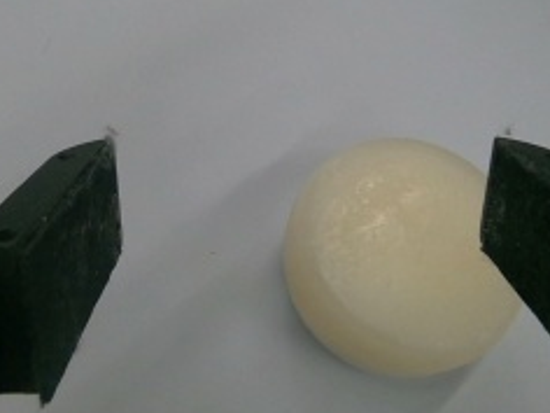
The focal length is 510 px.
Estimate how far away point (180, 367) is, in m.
0.15
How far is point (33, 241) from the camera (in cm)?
6.7
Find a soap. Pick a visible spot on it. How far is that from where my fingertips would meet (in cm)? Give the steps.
Where the fingertips would meet: at (292, 173), depth ≈ 11.4 cm
Soap: at (404, 299), depth ≈ 12.7 cm
Forward = object depth - fingertip depth = 12.7 - 11.4 = 1.3 cm
Right of the fingertips ≈ 2.9 cm
Down from the fingertips ≈ 3.3 cm
Distance = sqrt(forward^2 + right^2 + down^2) = sqrt(1.3^2 + 2.9^2 + 3.3^2) = 4.6 cm
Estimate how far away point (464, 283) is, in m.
0.13
